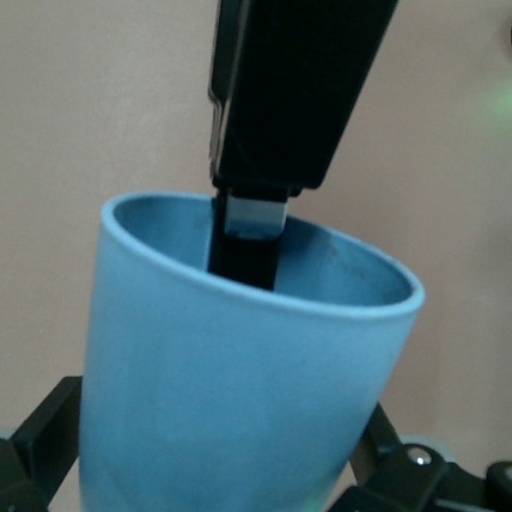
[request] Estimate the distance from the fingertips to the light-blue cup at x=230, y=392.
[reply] Roughly 7.9 centimetres.
